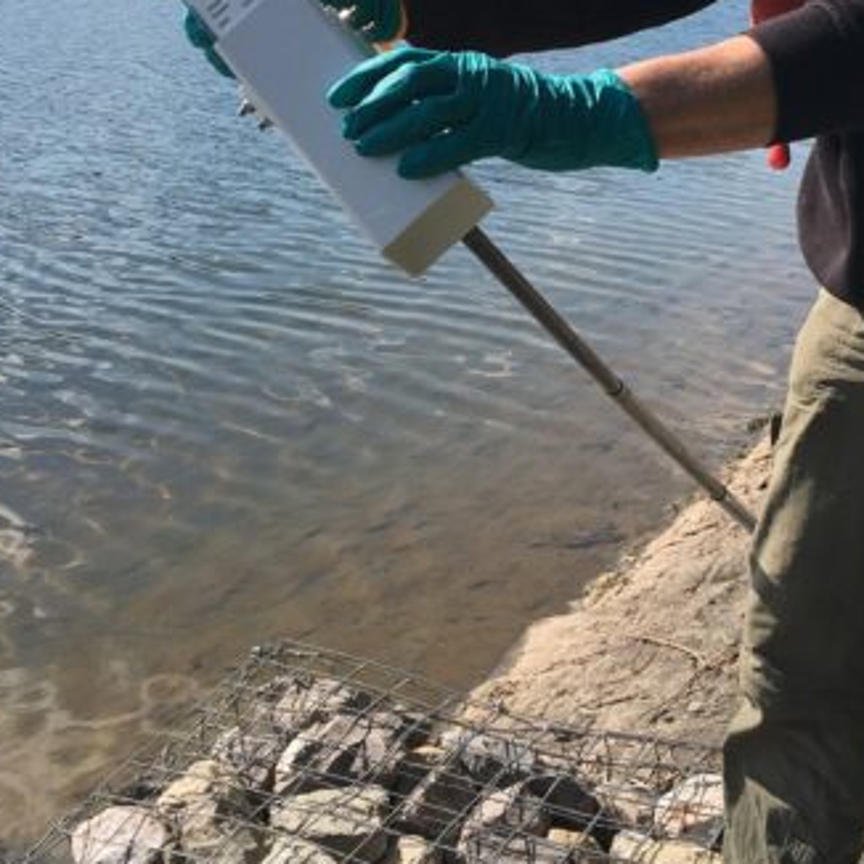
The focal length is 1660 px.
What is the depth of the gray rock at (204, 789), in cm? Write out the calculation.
Edge pixels: (154, 805), (254, 805)
True span ~ 24.6 cm
Span in the image = 254 - 154 = 100 px
Distance from the camera = focal length * true span / span in the image = 1660 * 24.6 / 100 = 408.4 cm
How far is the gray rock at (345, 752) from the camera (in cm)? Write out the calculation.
Edge pixels: (279, 756), (412, 745)
True span ~ 32.4 cm
Span in the image = sqrt((412 - 279)**2 + (756 - 745)**2) = 133 px
Distance from the camera = focal length * true span / span in the image = 1660 * 32.4 / 133 = 404.4 cm
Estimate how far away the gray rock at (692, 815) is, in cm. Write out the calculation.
Edge pixels: (708, 772), (708, 848)
True span ~ 17.1 cm
Span in the image = 848 - 772 = 76 px
Distance from the camera = focal length * true span / span in the image = 1660 * 17.1 / 76 = 373.5 cm
